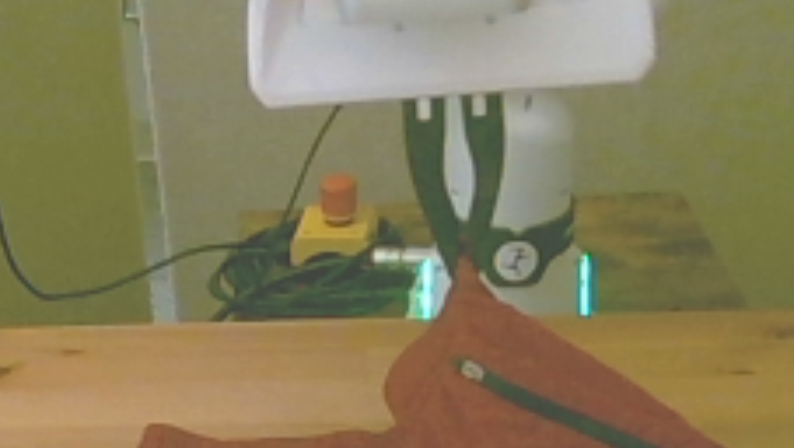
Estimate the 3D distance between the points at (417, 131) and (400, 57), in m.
0.039
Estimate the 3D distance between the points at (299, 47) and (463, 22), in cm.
8.2
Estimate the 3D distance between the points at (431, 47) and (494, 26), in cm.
3.2
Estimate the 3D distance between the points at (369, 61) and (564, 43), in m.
0.096
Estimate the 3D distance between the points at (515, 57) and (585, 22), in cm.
3.6
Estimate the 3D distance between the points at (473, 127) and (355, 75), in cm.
6.5
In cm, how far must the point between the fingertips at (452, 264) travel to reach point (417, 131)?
7.5
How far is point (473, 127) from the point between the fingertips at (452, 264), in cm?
7.5
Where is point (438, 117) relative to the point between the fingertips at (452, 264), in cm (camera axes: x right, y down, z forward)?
-1.1, -7.0, -3.8
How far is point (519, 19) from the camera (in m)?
0.659
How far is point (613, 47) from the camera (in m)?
0.656
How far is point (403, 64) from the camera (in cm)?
67.6
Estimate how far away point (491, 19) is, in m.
0.661
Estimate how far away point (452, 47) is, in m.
0.669
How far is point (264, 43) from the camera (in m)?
0.683
